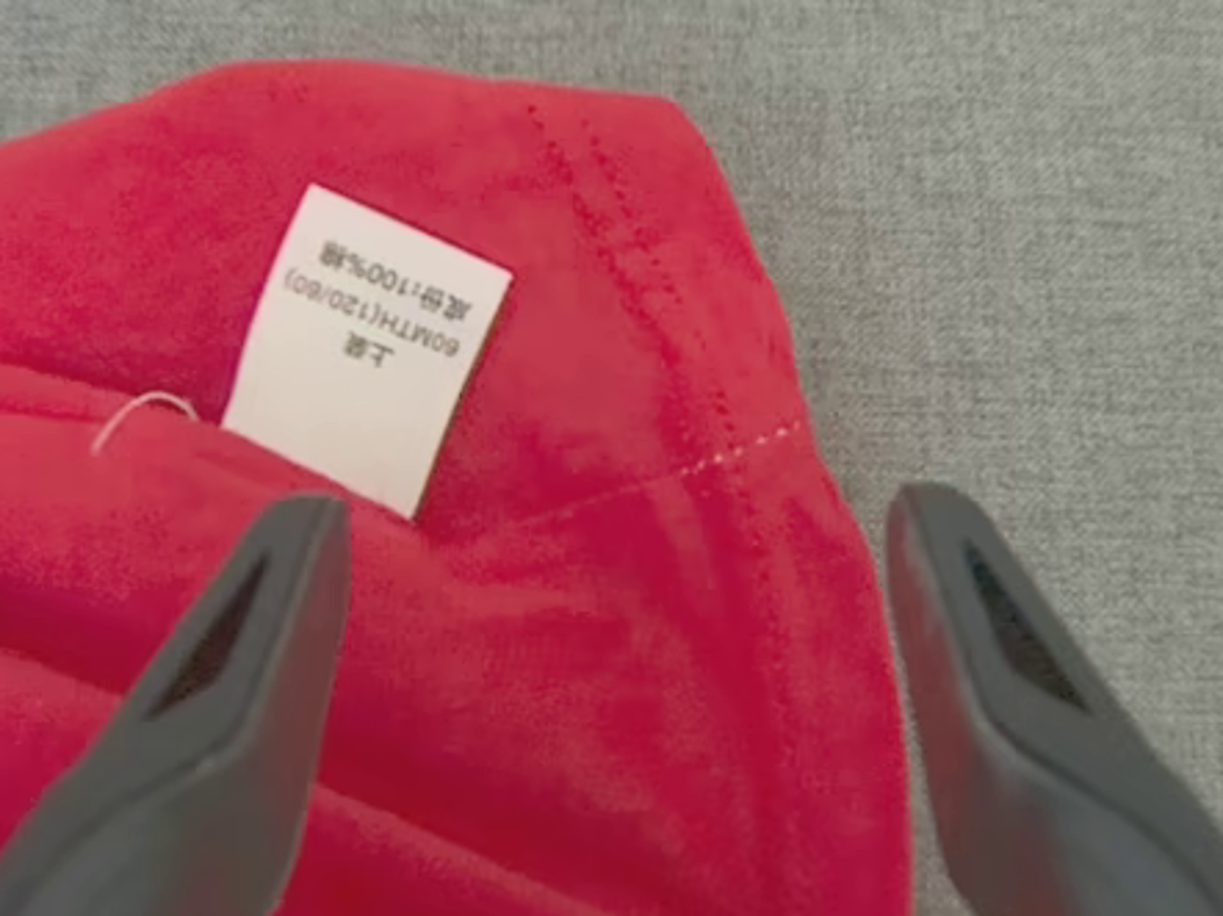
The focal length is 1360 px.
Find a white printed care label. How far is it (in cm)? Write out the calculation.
Position in the image: (385, 297)
Opposite edges: (257, 305), (461, 392)
Size in pixels = sqrt((461 - 257)**2 + (392 - 305)**2) = 222 px
Physical size ~ 2.6 cm
Depth = focal length * physical size / size in pixels = 1360 * 2.6 / 222 = 15.9 cm
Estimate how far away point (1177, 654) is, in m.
0.17
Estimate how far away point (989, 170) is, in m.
0.18
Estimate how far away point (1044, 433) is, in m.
0.17
